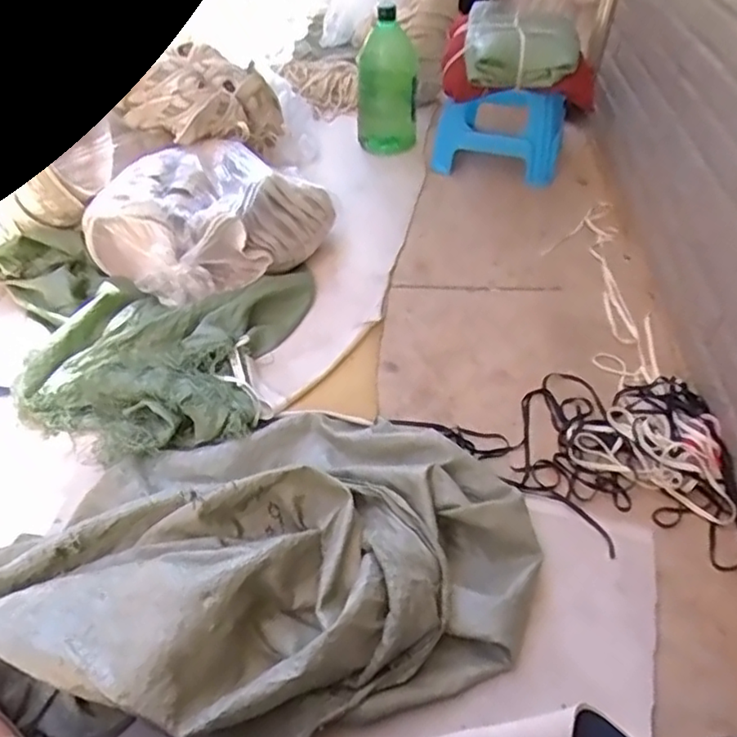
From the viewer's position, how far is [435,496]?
84.3cm

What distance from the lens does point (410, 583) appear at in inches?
27.89

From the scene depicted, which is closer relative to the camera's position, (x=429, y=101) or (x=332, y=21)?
(x=429, y=101)

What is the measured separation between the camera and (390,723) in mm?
683

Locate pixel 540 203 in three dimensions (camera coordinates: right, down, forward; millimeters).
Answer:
(454, -435, 1684)

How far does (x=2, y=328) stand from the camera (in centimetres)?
122.3

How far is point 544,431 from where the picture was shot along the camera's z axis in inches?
40.24

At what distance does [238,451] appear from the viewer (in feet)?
3.127

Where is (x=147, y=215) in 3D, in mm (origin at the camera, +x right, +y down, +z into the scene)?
(-416, -288, 1200)

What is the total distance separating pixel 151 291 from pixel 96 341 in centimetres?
16.6

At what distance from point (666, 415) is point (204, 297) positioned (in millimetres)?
831

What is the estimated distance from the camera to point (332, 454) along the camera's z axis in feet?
3.148

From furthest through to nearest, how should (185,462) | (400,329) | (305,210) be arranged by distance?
(305,210) → (400,329) → (185,462)

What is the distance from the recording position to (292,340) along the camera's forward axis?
46.58 inches

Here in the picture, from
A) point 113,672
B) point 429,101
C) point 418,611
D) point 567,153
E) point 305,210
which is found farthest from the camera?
point 429,101

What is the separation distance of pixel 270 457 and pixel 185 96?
93.4cm

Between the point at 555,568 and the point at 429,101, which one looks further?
the point at 429,101

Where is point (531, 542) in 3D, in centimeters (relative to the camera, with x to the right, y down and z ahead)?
(21.0, 22.4, 82.0)

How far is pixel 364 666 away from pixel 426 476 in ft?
0.800

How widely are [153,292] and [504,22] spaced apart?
1.101 m

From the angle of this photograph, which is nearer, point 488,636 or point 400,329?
point 488,636

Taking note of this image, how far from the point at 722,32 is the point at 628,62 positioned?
22.35 inches

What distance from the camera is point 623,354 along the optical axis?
1174 millimetres
